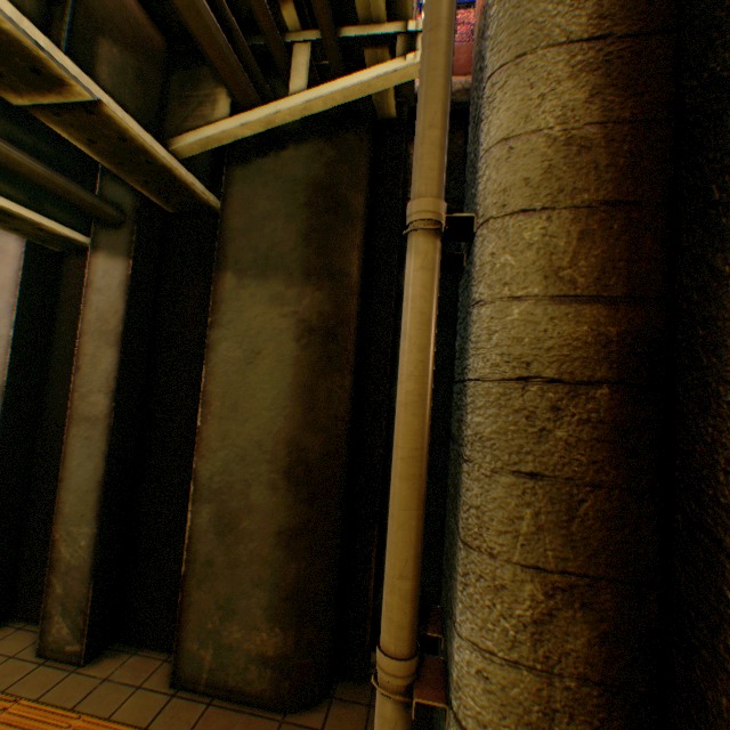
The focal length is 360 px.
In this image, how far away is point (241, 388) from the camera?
11.2ft

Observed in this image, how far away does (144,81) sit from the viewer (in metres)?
2.99

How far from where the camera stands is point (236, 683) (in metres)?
3.21

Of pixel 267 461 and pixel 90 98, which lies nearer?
pixel 90 98

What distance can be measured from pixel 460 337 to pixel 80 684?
4.46 meters

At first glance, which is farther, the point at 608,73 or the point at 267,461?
the point at 267,461

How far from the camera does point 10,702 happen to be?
9.91 ft

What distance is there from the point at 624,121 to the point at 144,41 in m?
3.59

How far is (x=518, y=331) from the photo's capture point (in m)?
1.69

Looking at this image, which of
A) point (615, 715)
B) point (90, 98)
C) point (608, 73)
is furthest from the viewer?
point (90, 98)

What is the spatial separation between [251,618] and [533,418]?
3113mm

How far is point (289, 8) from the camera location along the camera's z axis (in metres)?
2.85

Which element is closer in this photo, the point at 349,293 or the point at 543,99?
the point at 543,99

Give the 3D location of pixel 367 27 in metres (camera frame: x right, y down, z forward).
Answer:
(0.02, -2.71, 2.94)

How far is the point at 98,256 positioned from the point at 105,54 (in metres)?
1.84

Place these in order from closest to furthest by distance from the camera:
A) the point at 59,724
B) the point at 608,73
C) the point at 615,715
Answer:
the point at 615,715, the point at 608,73, the point at 59,724

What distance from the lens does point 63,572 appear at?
3562 mm

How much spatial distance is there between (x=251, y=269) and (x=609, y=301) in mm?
2950

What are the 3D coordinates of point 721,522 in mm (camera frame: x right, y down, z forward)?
(1193, 529, 1222)

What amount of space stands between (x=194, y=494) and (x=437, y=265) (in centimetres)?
299

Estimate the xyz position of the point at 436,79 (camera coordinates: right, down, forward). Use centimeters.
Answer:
(42, -169, 216)

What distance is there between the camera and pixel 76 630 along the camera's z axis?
3490 millimetres

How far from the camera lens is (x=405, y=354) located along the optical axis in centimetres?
208
